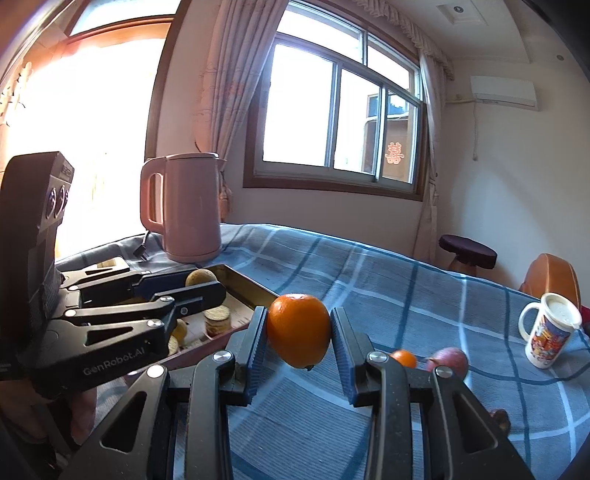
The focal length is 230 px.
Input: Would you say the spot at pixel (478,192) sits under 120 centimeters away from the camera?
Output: No.
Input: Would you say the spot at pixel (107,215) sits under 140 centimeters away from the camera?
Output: Yes.
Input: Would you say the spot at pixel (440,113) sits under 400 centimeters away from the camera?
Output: Yes.
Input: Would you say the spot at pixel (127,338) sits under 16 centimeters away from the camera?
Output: Yes.
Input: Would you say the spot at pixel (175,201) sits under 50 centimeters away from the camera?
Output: Yes.
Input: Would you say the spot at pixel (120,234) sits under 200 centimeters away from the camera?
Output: Yes.
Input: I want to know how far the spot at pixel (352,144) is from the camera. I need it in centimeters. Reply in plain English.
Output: It's roughly 156.5 centimeters from the lens.
